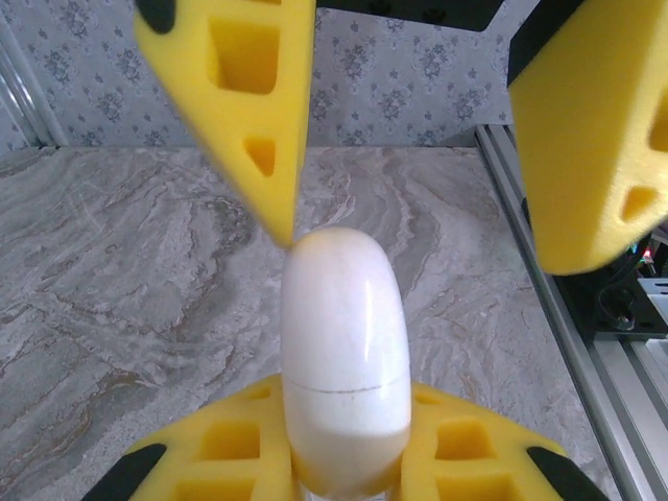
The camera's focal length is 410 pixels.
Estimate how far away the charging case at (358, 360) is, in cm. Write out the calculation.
Actual span ≈ 1.9 cm
Edge pixels: (280, 365), (409, 358)
Span in the image = √((409 - 280)² + (365 - 358)²) = 129 px
Depth = focal length · actual span / span in the image = 410 · 1.9 / 129 = 6.0 cm
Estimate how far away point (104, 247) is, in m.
0.446
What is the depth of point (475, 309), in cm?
36.8
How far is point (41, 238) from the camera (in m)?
0.463
